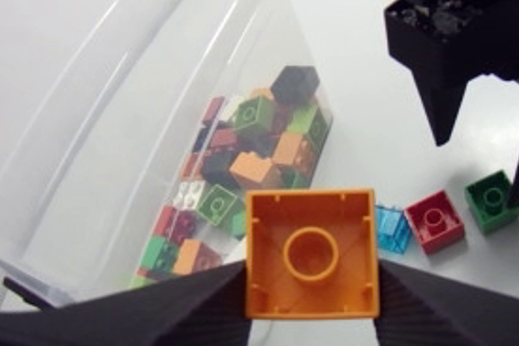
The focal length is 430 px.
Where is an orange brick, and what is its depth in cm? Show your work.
Location: (313, 249)
Edges: (312, 190), (312, 318)
Apparent size = 318 - 190 = 128 px
Actual size ≈ 3.2 cm
Distance = focal length · actual size / apparent size = 430 · 3.2 / 128 = 10.8 cm
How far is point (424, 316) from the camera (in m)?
0.065
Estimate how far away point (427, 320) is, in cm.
6.3
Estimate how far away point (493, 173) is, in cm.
27.5
